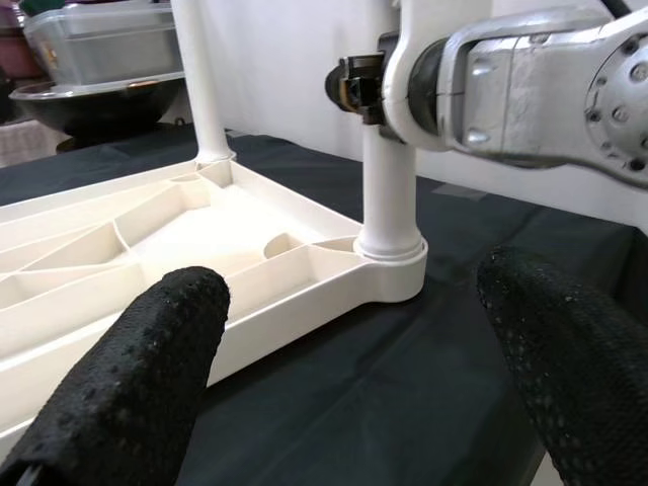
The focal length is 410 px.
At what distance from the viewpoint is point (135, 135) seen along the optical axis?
890 millimetres

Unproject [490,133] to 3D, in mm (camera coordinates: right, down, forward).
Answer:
(67, -47, 172)

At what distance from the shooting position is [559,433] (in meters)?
0.071

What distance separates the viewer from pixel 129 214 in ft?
1.342

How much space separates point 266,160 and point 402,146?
41.5cm

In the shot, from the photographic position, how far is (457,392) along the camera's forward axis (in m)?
0.235

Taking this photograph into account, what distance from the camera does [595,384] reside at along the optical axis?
2.52 inches

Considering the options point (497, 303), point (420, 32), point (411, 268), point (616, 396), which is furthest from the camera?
point (411, 268)

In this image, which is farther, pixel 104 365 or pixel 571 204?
pixel 571 204

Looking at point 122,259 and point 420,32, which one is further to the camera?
point 122,259

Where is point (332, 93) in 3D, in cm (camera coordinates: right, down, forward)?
(0.1, -9.6, 26.1)

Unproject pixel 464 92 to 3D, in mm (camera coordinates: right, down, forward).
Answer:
(58, -66, 179)

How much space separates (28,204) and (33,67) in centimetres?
62.3

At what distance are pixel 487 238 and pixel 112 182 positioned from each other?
0.412 meters

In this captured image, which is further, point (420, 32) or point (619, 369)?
point (420, 32)

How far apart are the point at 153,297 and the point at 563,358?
7.5 centimetres

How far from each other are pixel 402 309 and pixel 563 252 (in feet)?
0.560

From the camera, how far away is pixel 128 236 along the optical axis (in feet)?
1.309

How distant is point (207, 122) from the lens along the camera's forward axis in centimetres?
49.9

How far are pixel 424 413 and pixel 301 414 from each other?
68mm

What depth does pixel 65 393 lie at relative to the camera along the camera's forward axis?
0.192ft

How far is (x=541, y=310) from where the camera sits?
77 mm

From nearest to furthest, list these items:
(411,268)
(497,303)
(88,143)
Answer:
(497,303)
(411,268)
(88,143)
